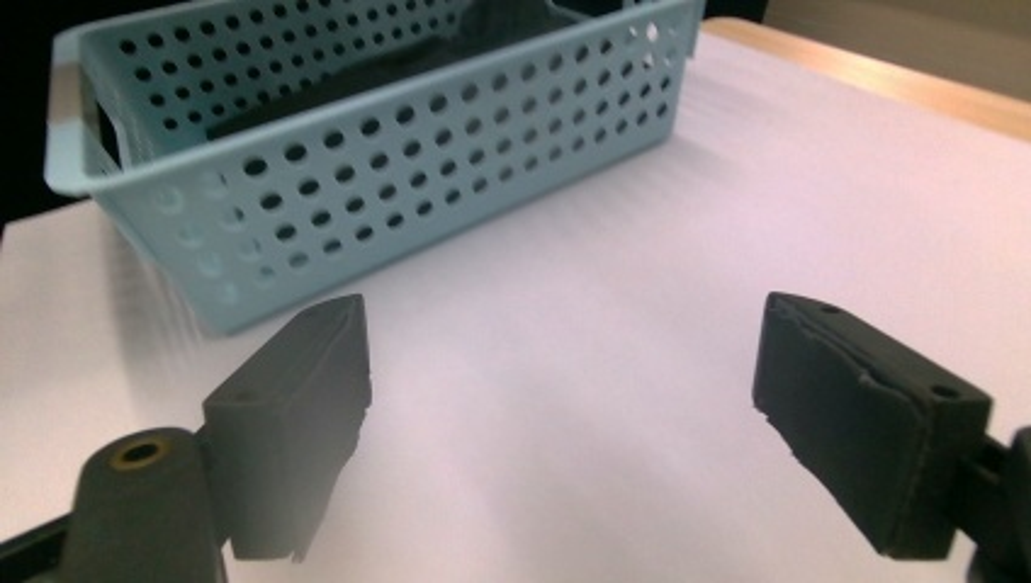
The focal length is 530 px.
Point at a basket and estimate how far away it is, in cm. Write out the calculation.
Location: (365, 156)
Edges: (44, 167), (604, 167)
Apparent size = 604 - 44 = 560 px
Actual size: about 23.8 cm
Distance = focal length * actual size / apparent size = 530 * 23.8 / 560 = 22.5 cm
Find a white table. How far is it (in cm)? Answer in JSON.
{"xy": [584, 365], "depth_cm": 20.5}
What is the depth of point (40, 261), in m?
0.28
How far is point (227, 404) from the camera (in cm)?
6.4
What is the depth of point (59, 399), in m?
0.21
